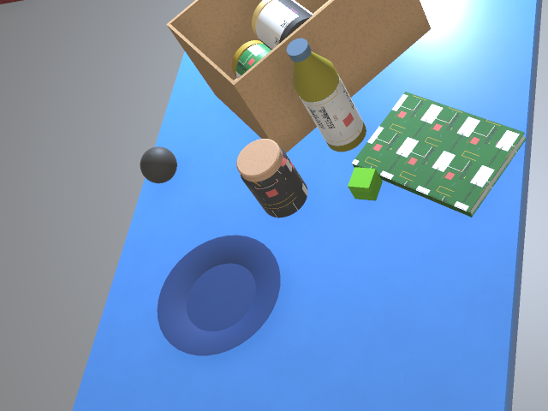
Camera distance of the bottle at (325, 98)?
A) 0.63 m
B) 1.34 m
B

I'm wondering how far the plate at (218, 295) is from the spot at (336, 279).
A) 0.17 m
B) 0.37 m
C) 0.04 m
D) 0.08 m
A

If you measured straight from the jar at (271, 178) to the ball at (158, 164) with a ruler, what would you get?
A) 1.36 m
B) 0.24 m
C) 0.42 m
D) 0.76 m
B

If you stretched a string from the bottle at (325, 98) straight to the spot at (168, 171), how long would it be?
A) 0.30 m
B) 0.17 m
A

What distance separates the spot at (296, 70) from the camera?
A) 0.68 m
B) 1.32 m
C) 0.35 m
B

